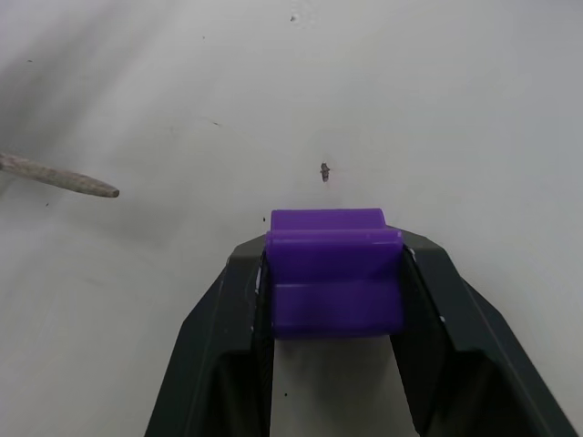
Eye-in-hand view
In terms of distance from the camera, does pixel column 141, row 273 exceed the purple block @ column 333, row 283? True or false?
True
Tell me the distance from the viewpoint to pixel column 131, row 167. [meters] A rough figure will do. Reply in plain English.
Measured from the camera, pixel column 131, row 167 is 0.12 m away.
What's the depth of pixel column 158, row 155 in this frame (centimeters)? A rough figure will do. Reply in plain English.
From the lens, pixel column 158, row 155 is about 12 cm away.
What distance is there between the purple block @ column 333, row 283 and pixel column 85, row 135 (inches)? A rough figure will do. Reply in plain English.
The straight-line distance between the purple block @ column 333, row 283 and pixel column 85, row 135 is 4 in.
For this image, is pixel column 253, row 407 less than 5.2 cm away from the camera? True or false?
False
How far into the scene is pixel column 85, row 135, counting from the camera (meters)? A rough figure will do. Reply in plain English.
Seen from the camera, pixel column 85, row 135 lies at a depth of 0.13 m.
